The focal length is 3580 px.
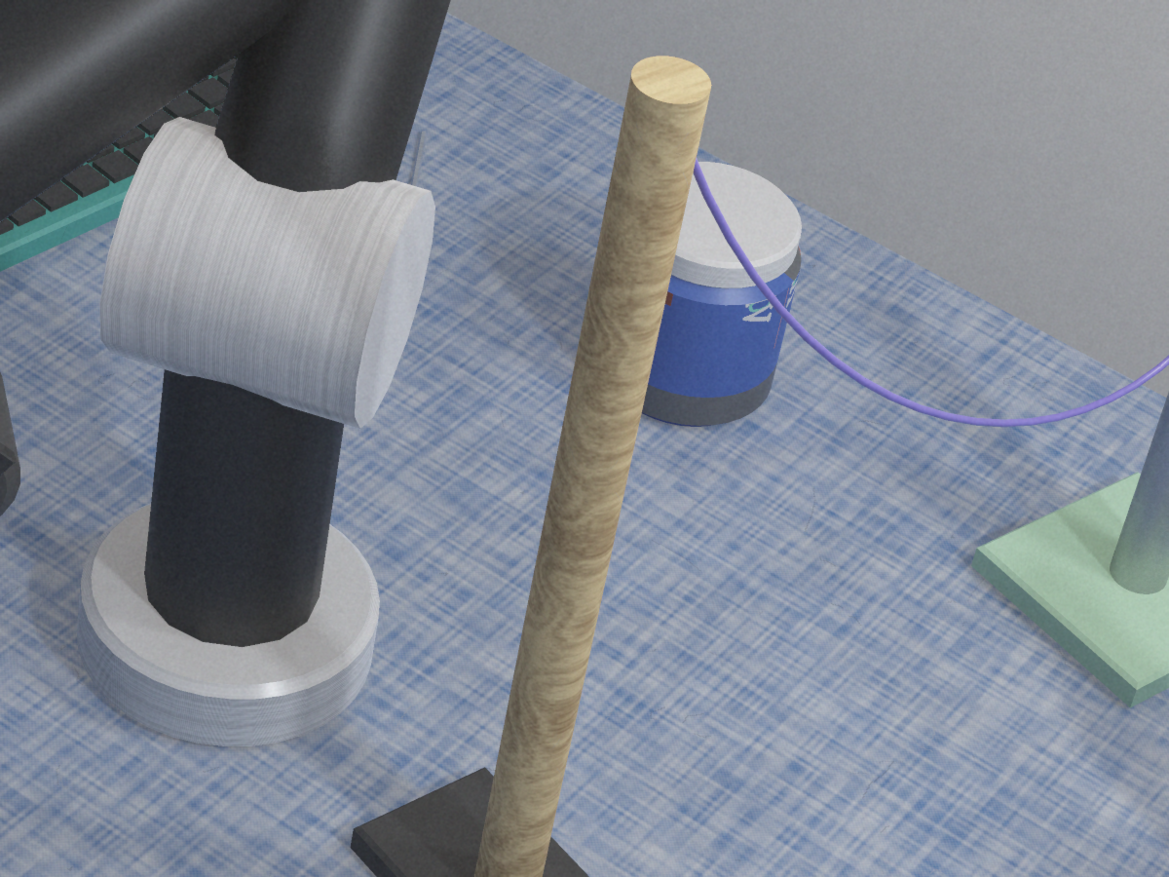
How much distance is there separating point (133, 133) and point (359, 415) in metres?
0.412

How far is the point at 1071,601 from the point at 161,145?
47.0cm

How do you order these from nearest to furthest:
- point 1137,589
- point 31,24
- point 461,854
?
point 31,24, point 461,854, point 1137,589

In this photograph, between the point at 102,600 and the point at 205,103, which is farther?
the point at 205,103

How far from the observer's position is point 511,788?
1330mm

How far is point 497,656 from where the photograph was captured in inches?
58.95

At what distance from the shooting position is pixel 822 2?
2036 mm

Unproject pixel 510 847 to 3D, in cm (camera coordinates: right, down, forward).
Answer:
(-2.8, 15.4, 134.9)

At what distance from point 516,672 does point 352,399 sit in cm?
11.8

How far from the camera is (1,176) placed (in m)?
1.271

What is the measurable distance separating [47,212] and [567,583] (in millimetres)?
486

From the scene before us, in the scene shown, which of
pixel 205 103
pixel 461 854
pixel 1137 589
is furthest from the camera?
pixel 205 103

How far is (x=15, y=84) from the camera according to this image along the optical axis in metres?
1.266

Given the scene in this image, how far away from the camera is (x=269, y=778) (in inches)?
56.12

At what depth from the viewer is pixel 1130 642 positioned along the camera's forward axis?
1541mm

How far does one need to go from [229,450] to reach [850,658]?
12.33 inches

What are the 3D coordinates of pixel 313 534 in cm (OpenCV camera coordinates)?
(-10.7, 3.8, 141.0)

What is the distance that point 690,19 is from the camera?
2.099m

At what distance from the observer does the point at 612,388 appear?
1.200 m

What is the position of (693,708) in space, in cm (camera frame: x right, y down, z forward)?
(4.5, 11.3, 149.1)

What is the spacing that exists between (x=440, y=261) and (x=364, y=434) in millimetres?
133

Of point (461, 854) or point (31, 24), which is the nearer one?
point (31, 24)

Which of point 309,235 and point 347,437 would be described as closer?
point 309,235
